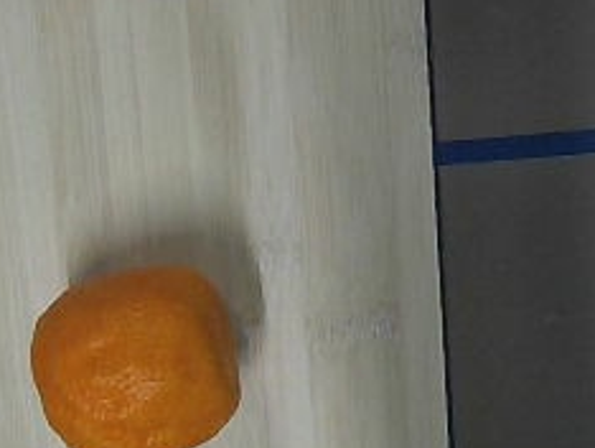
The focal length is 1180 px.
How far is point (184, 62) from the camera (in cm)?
46.1
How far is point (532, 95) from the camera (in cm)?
47.7
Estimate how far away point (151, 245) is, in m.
0.472
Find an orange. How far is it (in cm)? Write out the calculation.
Location: (133, 352)
Opposite edges: (39, 390), (234, 341)
Apparent size = √((234 − 39)² + (390 − 341)²) = 201 px
Physical size ≈ 7.1 cm
Distance = focal length × physical size / apparent size = 1180 × 7.1 / 201 = 41.7 cm
